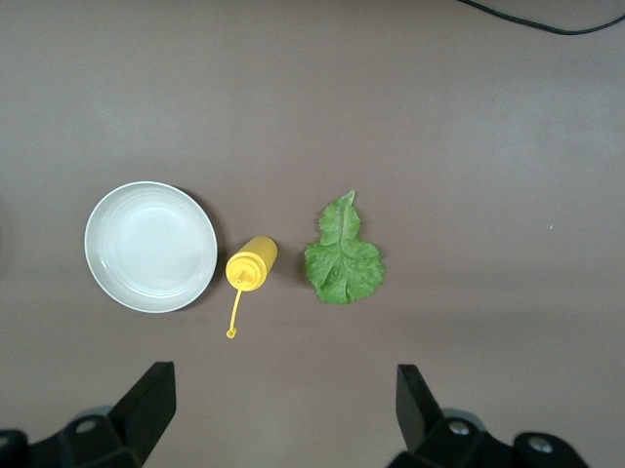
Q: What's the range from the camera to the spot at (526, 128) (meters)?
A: About 0.544m.
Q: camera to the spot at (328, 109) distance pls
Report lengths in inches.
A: Depth: 21.5in.
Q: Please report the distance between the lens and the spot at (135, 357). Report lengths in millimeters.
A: The camera is 610mm from the spot at (135, 357).
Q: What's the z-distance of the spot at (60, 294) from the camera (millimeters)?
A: It's roughly 596mm from the lens.
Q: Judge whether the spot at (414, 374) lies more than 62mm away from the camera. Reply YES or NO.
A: YES
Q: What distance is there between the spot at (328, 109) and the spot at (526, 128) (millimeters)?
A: 289mm
